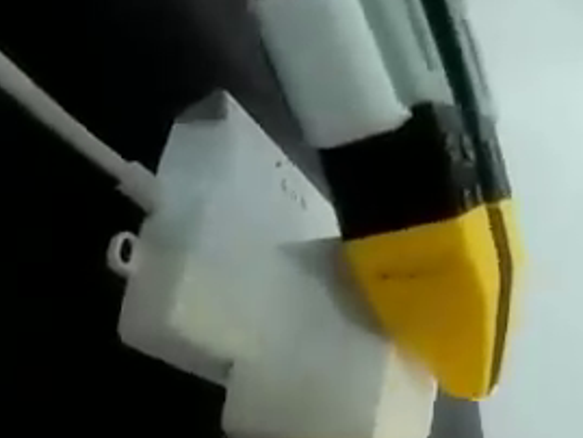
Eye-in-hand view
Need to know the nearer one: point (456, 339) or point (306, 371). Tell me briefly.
Closer: point (456, 339)

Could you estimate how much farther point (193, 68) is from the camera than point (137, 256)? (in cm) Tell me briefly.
About 7.1 cm.

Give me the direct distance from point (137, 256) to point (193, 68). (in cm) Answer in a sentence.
The distance is about 10.9 cm.

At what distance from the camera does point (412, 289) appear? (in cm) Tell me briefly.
Roughly 8.7 cm.

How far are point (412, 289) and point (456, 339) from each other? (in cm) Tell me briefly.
Estimated: 1.6 cm.

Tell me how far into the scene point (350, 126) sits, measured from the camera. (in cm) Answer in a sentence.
It's 7.6 cm away.

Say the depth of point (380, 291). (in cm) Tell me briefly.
Somewhere near 9.0 cm.

